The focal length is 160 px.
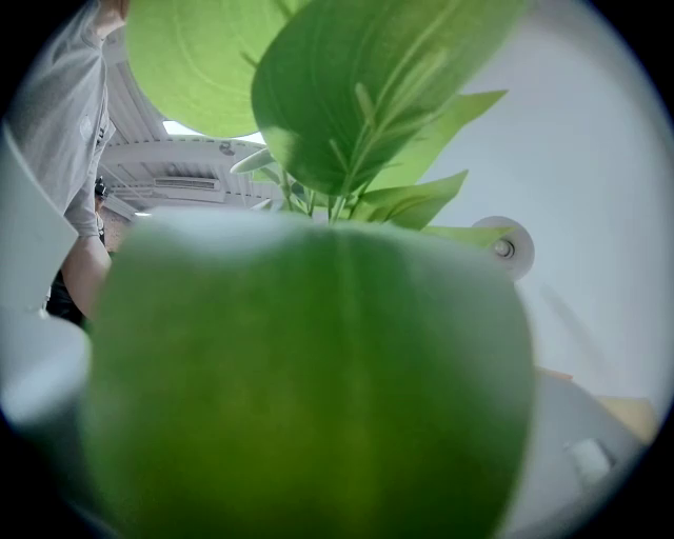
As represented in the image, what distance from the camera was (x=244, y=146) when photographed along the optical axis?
1.80m

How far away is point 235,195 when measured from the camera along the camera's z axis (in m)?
3.14

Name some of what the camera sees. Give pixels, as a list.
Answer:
- leaf [317,390]

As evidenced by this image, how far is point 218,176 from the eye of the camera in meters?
2.37

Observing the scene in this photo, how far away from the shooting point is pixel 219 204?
2.92m

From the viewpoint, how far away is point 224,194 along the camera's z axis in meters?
2.95

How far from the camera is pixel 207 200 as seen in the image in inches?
102.30
